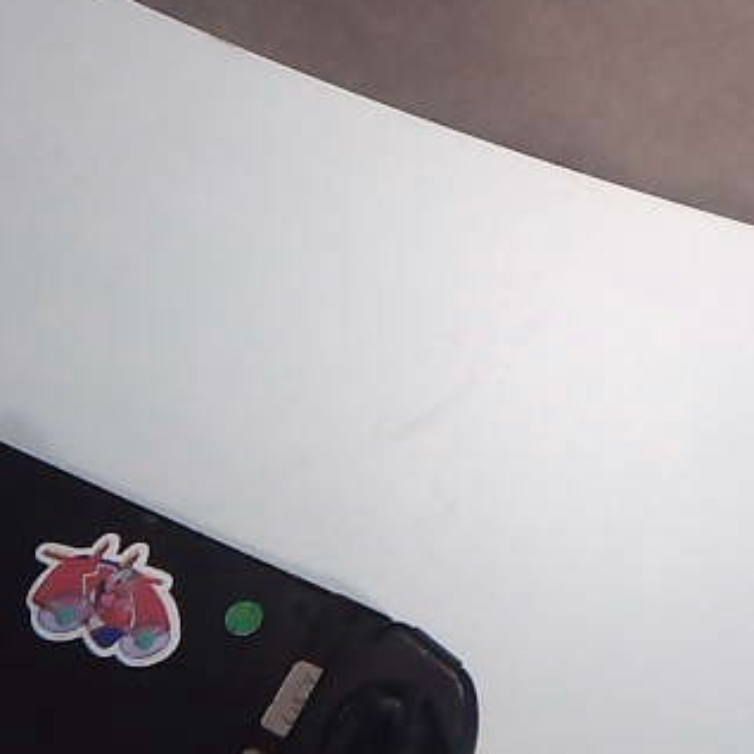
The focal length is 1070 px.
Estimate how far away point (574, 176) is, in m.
0.428
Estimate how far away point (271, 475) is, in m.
0.354
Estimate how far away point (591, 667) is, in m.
0.323
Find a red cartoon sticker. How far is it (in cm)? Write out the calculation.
Pixel: (98, 593)
Edges: (41, 574), (179, 617)
Span in pixels = sqrt((179 - 41)^2 + (617 - 574)^2) = 145 px
Physical span ≈ 4.2 cm
Depth = focal length * physical span / span in pixels = 1070 * 4.2 / 145 = 31.0 cm
